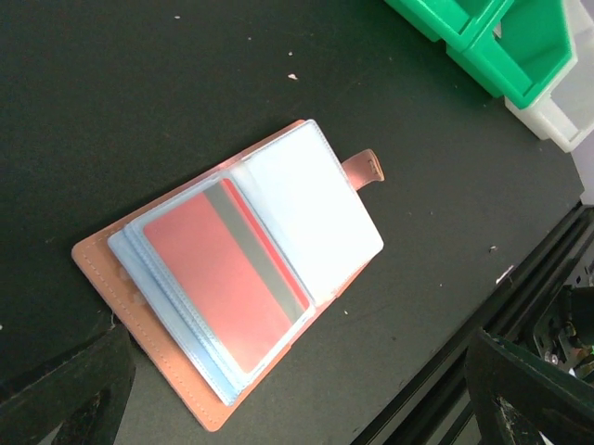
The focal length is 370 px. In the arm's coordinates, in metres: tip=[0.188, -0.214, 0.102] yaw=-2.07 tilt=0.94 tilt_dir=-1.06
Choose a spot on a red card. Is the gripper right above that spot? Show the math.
Red card: pixel (218, 278)
Where the gripper would land: (190, 345)
Gap right in the image: about 0.011 m
Gap up in the image: about 0.031 m
Image right, in the arm's axes = (cos(yaw), sin(yaw)) = (cos(-2.07), sin(-2.07)) = (-0.479, -0.878)
Image up, in the arm's axes = (-sin(yaw), cos(yaw)) = (0.878, -0.479)
Move = gap right * image right + gap up * image up = 0.011 * (-0.479, -0.878) + 0.031 * (0.878, -0.479) = (0.022, -0.025) m
Target = tip + move = (0.188, -0.214) + (0.022, -0.025) = (0.210, -0.239) m
Distance to move = sqrt(0.022^2 + (-0.025)^2) = 0.033 m
Lined up (within 0.02 m)? 0.033 >= 0.02, so no
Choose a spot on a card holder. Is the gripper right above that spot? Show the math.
Card holder: pixel (97, 264)
Where the gripper would land: (190, 345)
Gap right in the image: about -0.041 m
Gap up in the image: about 0.032 m
Image right, in the arm's axes = (cos(yaw), sin(yaw)) = (cos(-2.07), sin(-2.07)) = (-0.479, -0.878)
Image up, in the arm's axes = (-sin(yaw), cos(yaw)) = (0.878, -0.479)
Move = gap right * image right + gap up * image up = -0.041 * (-0.479, -0.878) + 0.032 * (0.878, -0.479) = (0.048, 0.021) m
Target = tip + move = (0.188, -0.214) + (0.048, 0.021) = (0.236, -0.193) m
Distance to move = sqrt(0.048^2 + 0.021^2) = 0.052 m
Lined up (within 0.02 m)? 0.052 >= 0.02, so no
